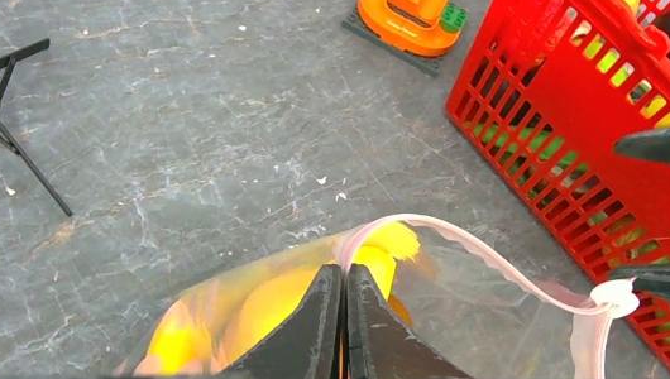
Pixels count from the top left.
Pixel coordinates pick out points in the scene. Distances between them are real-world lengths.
1. Straight-line distance, point [496, 332] to point [220, 192]?
13.5 in
2. Which of point [135, 231] or point [496, 332] is the shorter distance from the camera?
point [496, 332]
3. Give me the range from the camera to point [415, 126].
23.7 in
4. What is the Euclidean distance between point [135, 231] and point [415, 126]?
12.2 in
5. Of point [219, 183] and point [642, 172], which has the smaller depth?
point [642, 172]
6. is point [566, 244] further away than 40 in from cam
Write 1 for yes and 0 for no.
0
7. Is point [220, 192] nearer than 46 in to the camera or not? Write 1 for yes and 0 for no.
1
